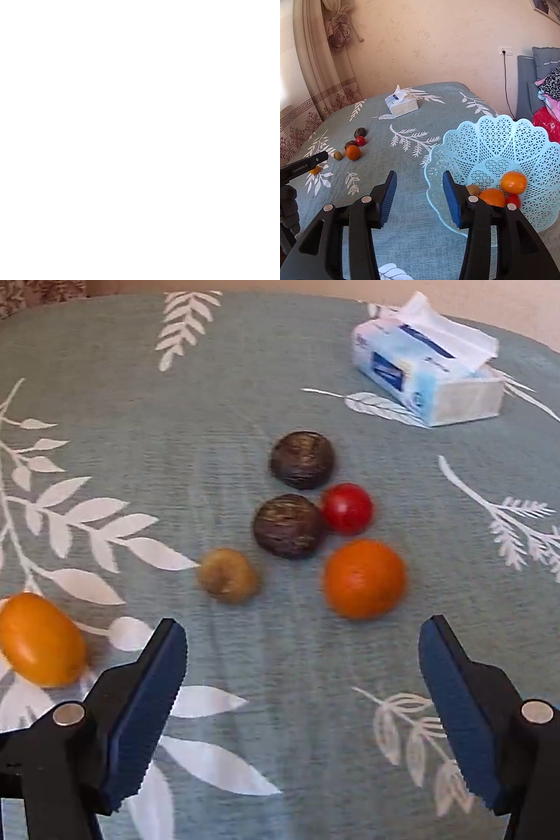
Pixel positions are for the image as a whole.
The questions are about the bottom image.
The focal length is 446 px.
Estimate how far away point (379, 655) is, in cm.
19.9
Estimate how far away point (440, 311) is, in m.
1.10
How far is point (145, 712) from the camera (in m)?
0.08
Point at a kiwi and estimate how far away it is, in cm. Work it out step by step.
Location: (228, 576)
Endpoints: (206, 554), (250, 598)
Size in pixels = sqrt((250 - 206)^2 + (598 - 554)^2) = 62 px
Physical size ≈ 2.9 cm
Depth = focal length * physical size / size in pixels = 446 * 2.9 / 62 = 20.9 cm
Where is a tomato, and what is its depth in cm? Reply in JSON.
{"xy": [348, 508], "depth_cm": 24.5}
